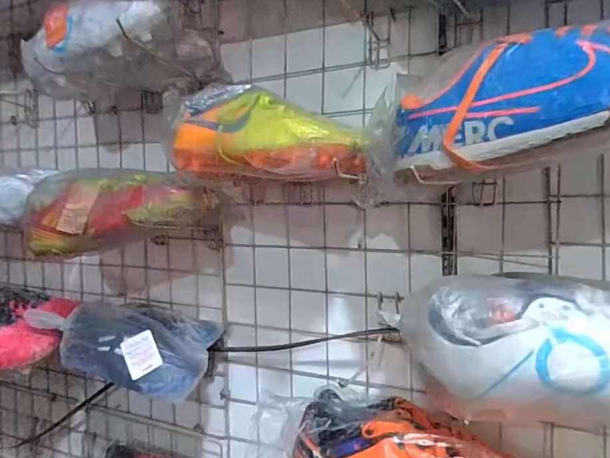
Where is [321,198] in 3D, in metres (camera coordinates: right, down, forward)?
(0.023, -0.041, 0.599)

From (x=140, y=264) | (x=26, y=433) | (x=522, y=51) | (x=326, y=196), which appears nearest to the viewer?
(x=522, y=51)

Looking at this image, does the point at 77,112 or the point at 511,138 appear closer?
the point at 511,138

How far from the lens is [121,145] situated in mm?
731

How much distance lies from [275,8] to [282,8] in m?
0.011

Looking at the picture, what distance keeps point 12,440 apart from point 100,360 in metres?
0.536

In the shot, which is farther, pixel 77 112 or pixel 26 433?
pixel 26 433

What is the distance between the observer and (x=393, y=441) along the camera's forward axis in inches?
15.91

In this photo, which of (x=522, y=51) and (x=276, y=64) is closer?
(x=522, y=51)

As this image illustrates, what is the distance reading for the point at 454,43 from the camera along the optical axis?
51.9 centimetres

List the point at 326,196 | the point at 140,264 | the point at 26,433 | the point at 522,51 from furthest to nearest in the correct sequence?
the point at 26,433 > the point at 140,264 > the point at 326,196 > the point at 522,51

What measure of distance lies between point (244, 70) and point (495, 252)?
1.364 feet

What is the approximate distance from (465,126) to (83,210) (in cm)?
42.5

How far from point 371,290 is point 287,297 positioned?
0.126m

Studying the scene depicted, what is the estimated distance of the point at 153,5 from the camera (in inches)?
19.31

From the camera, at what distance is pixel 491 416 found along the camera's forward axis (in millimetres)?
363

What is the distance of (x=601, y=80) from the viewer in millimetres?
286

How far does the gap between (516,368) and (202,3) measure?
61.8cm

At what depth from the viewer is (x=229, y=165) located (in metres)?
0.472

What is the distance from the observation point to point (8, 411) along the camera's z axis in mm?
905

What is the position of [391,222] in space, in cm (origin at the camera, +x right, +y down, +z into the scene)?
(11.0, -0.9, 56.6)

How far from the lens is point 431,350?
0.362 metres

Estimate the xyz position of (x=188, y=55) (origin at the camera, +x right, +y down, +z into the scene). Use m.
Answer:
(-0.149, -0.222, 0.569)
